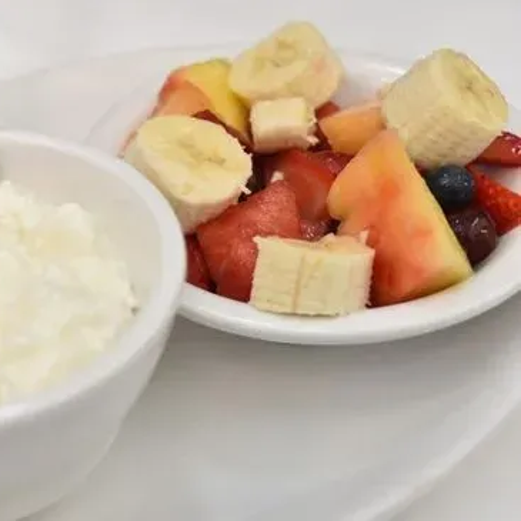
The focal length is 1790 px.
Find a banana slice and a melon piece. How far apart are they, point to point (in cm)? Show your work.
Banana slice: at (446, 109), depth ≈ 48.0 cm
Melon piece: at (397, 223), depth ≈ 46.6 cm
Gap across the image ≈ 3.4 cm
Depth gap = 48.0 − 46.6 = 1.4 cm
Total distance = √(gap across the image² + depth gap²) = √(3.4² + 1.4²) = 3.7 cm
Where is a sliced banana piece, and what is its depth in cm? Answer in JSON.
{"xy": [190, 166], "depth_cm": 48.2}
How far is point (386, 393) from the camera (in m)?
0.47
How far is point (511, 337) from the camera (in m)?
0.47
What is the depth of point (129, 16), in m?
0.63
